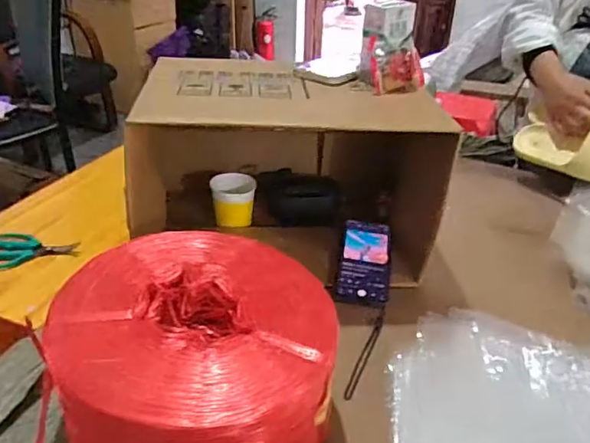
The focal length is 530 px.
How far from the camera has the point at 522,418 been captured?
0.54m

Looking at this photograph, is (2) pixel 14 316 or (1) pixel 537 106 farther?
(1) pixel 537 106

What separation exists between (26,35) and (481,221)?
6.731ft

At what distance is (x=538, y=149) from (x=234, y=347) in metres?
0.87

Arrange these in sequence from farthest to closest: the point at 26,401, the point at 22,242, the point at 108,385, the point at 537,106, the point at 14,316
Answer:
the point at 537,106 > the point at 22,242 > the point at 14,316 > the point at 26,401 > the point at 108,385

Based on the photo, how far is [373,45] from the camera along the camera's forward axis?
74.8 centimetres

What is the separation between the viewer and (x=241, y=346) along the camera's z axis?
0.49 metres

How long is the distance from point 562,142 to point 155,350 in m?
0.92

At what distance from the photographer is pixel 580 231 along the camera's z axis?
899 mm

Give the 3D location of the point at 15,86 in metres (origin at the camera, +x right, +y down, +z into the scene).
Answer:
(-1.268, -0.611, 2.416)

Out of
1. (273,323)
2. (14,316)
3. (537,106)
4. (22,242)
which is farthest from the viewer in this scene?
(537,106)

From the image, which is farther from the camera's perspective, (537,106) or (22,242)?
(537,106)

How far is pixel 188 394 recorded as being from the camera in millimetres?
457

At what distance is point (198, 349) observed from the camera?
1.593 feet

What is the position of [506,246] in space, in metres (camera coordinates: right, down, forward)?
(0.346, 0.041, 0.868)

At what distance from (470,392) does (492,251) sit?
0.37 metres

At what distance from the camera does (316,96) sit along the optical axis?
73.1 centimetres

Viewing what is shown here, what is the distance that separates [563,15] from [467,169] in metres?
0.38

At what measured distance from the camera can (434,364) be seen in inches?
23.00

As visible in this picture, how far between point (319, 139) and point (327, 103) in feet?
0.83

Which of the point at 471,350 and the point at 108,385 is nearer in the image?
the point at 108,385

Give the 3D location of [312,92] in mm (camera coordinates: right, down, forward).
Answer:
(24, -180, 743)

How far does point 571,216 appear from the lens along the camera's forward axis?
92.2cm
